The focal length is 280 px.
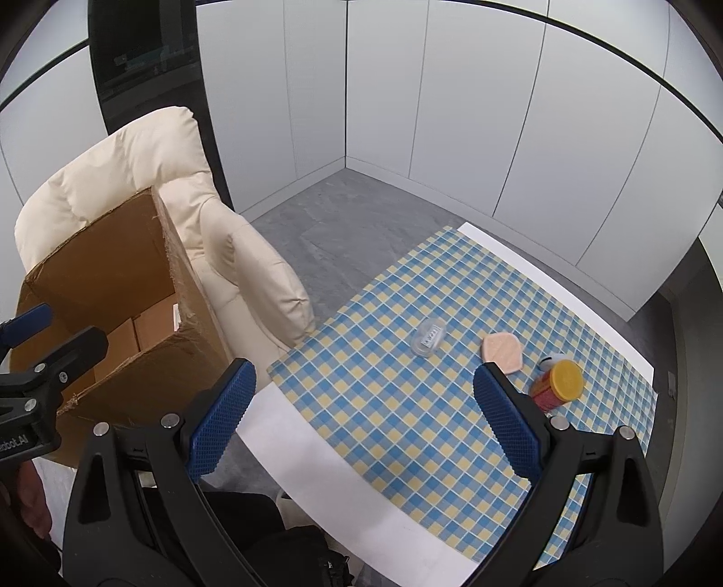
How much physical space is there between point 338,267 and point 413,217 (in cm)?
46.8

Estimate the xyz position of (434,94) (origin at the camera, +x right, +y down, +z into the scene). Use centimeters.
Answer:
(30.8, -81.2, 96.0)

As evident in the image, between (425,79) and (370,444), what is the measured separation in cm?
126.7

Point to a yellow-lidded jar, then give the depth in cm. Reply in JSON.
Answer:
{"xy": [558, 386], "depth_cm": 25.5}

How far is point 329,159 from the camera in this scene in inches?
56.77

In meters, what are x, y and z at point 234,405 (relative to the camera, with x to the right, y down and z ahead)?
(-0.046, 0.043, 0.086)

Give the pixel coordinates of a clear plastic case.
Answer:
(429,337)

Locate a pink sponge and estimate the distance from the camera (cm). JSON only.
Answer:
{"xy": [502, 350], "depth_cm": 33.7}

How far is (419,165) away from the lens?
1.262 m

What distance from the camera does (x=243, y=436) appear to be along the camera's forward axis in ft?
0.896

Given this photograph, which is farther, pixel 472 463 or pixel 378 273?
pixel 378 273

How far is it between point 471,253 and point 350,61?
123.0 centimetres

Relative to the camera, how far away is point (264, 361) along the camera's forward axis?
38.8 cm

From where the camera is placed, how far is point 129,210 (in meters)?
0.287

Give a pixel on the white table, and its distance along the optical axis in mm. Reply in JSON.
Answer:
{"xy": [326, 461], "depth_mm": 263}

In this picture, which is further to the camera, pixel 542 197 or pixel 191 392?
pixel 542 197

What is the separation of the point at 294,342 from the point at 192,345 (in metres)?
0.198

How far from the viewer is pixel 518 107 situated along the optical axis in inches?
30.43

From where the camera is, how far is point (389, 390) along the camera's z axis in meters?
0.320

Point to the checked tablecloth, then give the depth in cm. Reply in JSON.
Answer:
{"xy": [407, 407], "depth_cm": 30.7}

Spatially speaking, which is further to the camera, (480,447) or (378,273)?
(378,273)

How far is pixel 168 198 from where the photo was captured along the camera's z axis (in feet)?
1.473
